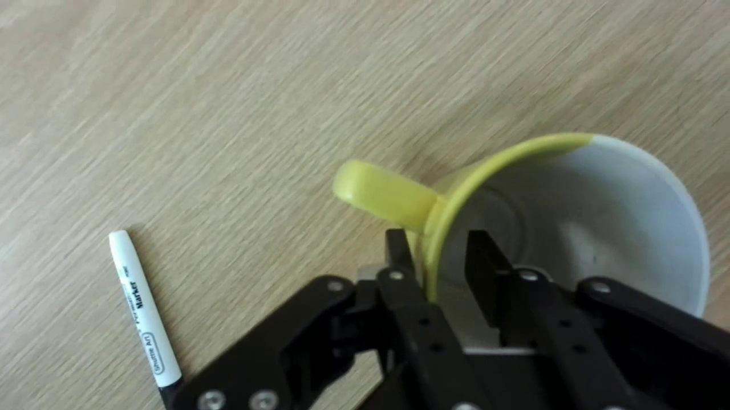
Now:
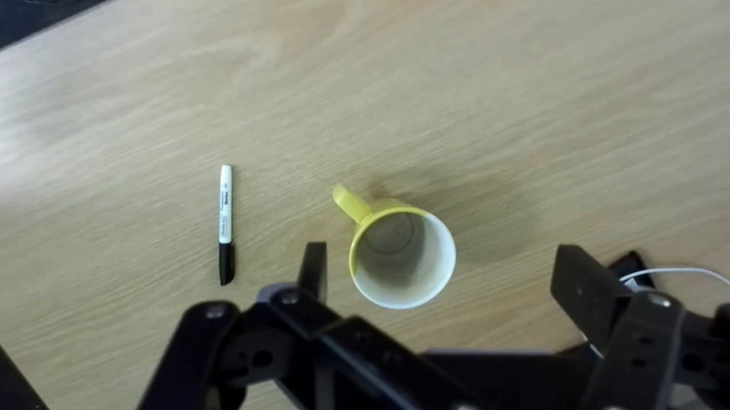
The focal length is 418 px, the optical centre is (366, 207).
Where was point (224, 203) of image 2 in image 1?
[137, 305]
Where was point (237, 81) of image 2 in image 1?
[78, 62]
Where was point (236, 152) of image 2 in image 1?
[130, 199]
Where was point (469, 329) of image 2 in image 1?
hidden
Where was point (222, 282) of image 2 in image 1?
out of view
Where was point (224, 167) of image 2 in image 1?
[115, 237]
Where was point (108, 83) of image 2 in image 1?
out of view
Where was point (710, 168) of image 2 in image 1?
out of view
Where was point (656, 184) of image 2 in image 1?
out of view
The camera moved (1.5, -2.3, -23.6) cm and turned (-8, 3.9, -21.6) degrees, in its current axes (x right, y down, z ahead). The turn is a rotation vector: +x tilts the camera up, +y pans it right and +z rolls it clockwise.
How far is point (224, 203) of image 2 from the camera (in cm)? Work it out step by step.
Same point in image 1: (137, 305)
Lens distortion: small
Corrected for the turn = (137, 305) rotated by (8, -3.9, 21.6) degrees = (91, 150)
Shift in x = 91 - 224 = -133 px
Pixels from centre = 91 - 366 = -275 px
Depth = (focal length · move right - pixels from centre · move ahead) / shift = (418 · 1.5 - (-275) · (-23.6)) / (-133) = (627 - 6490) / (-133) = -5863 / (-133) = 44.1 cm
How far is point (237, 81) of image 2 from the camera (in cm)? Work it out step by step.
Same point in image 1: (78, 62)
Lens distortion: small
Corrected for the turn = (78, 62) rotated by (8, -3.9, 21.6) degrees = (105, -133)
Shift in y = -133 - 81 = -214 px
Pixels from centre = -133 - 207 = -340 px
Depth = (focal length · move down - pixels from centre · move ahead) / shift = (418 · (-2.3) - (-340) · (-23.6)) / (-214) = (-961.4 - 8024) / (-214) = -8985.4 / (-214) = 42.0 cm
